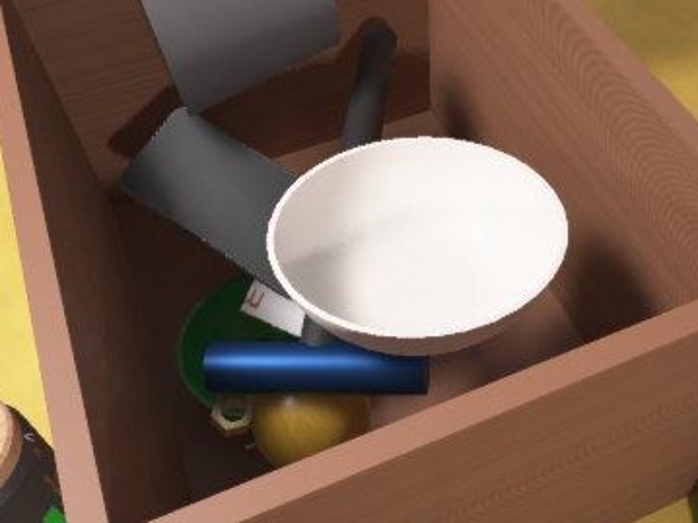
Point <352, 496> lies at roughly 0.286 m from the camera.
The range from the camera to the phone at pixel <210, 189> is 0.525 m.
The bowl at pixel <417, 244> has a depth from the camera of 0.446 m.
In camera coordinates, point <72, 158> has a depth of 0.531 m.
